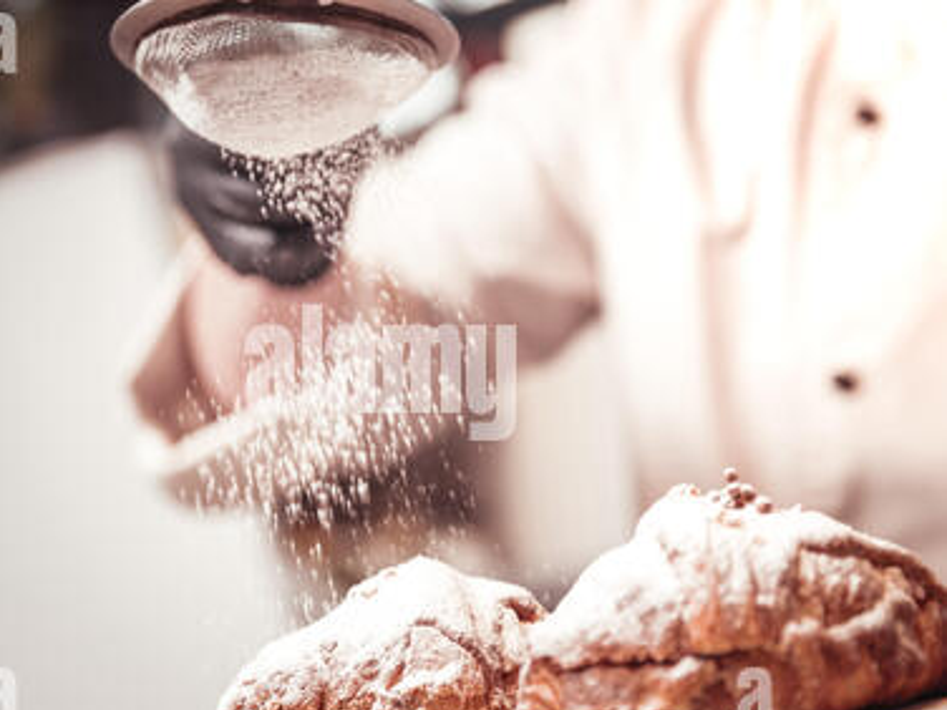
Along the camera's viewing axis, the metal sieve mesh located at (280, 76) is 717 mm out.
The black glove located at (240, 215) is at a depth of 883 mm.
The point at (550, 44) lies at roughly 944 mm from the camera.
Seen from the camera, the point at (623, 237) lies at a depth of 923 mm.
